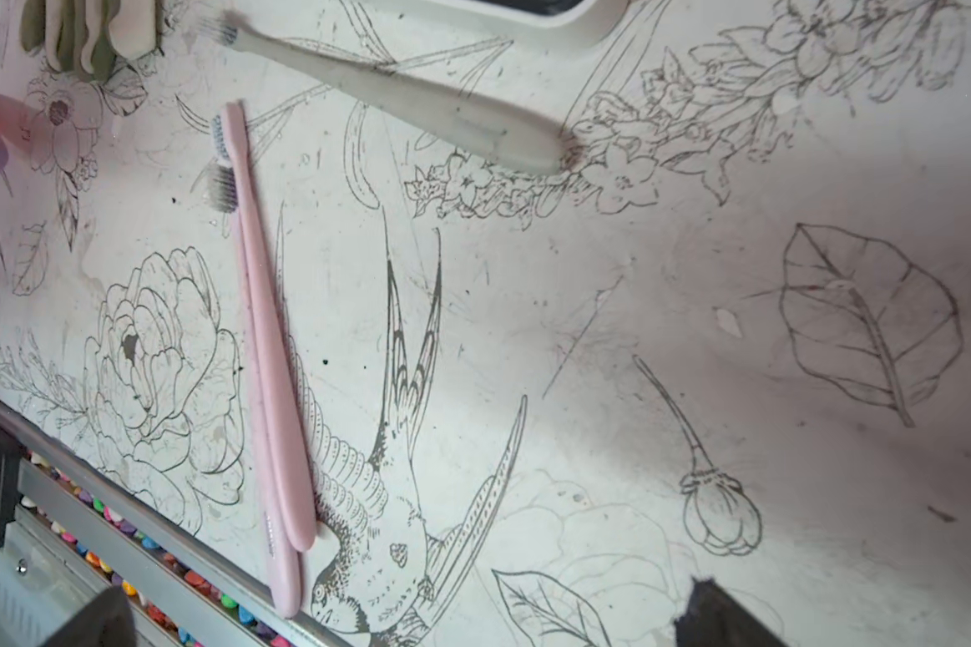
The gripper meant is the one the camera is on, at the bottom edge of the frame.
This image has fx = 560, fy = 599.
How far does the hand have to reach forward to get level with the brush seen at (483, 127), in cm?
12.6 centimeters
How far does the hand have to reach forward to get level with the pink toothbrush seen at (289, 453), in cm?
11.6 centimeters
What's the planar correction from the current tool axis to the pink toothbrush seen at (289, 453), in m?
left: 0.049 meters and down: 0.066 meters
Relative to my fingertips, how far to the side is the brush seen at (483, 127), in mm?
right: 24 millimeters
